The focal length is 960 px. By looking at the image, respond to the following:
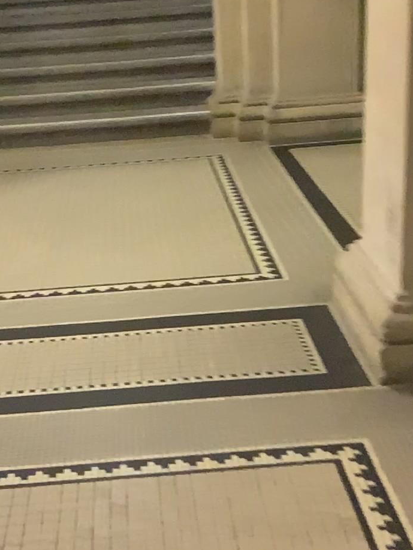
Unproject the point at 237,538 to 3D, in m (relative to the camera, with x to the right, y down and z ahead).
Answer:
(0.08, 0.64, 2.33)

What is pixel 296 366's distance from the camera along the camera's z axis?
3210 millimetres

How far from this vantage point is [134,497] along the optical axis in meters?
2.52

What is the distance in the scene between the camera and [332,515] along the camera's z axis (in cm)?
240

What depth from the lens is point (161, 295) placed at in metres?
3.87

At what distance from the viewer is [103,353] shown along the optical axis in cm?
336

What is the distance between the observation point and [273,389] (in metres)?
3.07

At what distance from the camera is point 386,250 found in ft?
10.6

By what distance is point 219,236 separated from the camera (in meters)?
4.59

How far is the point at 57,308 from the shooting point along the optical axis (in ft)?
12.3

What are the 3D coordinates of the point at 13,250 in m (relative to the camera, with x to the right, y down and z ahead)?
(-0.91, -0.12, 4.48)
